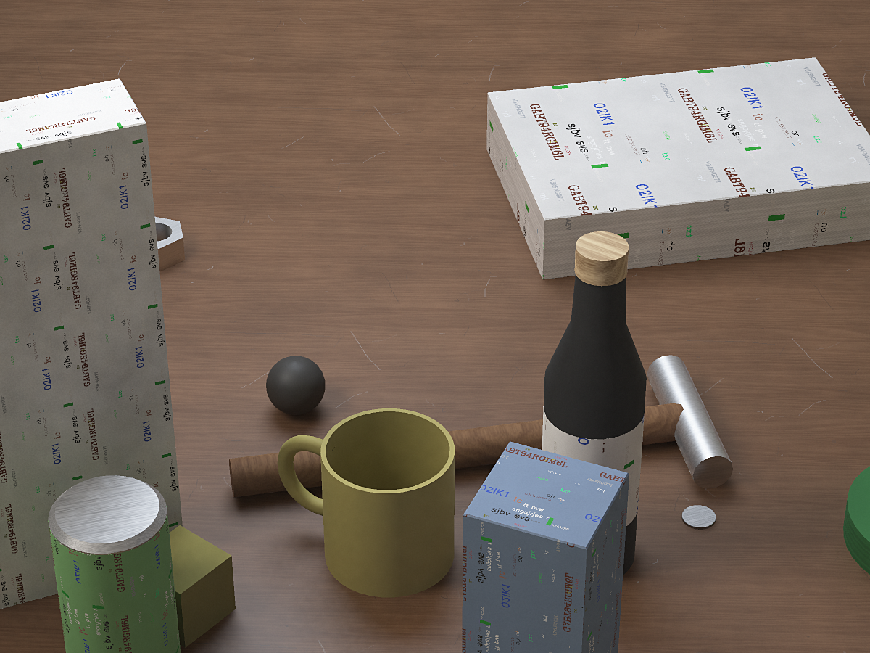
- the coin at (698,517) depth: 143 cm.
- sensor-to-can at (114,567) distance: 124 cm.
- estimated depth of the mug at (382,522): 134 cm.
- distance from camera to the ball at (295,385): 149 cm.
